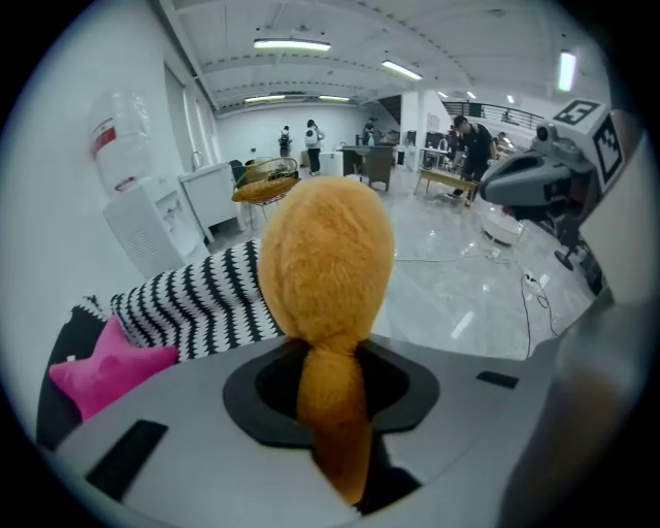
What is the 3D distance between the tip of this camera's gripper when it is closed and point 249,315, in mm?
408

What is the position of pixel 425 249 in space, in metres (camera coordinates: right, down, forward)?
(0.835, -0.092, 1.197)

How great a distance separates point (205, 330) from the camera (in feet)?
1.208

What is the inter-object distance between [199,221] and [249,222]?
1.974 feet

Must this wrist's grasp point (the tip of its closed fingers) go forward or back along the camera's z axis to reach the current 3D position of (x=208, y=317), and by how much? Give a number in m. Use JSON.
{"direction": "forward", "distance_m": 0.293}

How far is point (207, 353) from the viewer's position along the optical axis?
32.0cm

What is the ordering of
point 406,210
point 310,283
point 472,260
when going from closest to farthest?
point 310,283 → point 472,260 → point 406,210

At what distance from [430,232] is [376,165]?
1.450 meters

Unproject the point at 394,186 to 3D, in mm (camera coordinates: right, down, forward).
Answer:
(1301, -1437, 2721)

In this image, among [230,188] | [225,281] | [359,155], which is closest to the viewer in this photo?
[225,281]

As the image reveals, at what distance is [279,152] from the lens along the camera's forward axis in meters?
4.915

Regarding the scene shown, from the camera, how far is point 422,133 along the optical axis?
139.68 inches

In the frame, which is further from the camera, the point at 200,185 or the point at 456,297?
the point at 200,185

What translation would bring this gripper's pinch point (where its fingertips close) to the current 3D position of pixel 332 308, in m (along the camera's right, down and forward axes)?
(-0.005, -0.026, -0.025)

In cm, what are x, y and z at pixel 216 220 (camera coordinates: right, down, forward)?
(-121.3, -43.2, 145.3)

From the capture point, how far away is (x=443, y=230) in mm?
1413

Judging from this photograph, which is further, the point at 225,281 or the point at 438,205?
the point at 438,205

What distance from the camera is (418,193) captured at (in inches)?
93.14

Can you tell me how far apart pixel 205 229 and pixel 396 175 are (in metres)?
4.117

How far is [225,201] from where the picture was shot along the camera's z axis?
140.8 centimetres

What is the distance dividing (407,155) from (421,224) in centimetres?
417.8

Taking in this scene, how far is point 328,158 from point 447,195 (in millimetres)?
2859

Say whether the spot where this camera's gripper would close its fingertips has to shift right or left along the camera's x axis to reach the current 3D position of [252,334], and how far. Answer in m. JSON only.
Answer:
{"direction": "left", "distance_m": 0.210}

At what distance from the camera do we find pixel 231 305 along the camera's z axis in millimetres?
423

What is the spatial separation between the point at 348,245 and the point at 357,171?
10.258 ft

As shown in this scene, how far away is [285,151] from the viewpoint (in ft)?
16.168
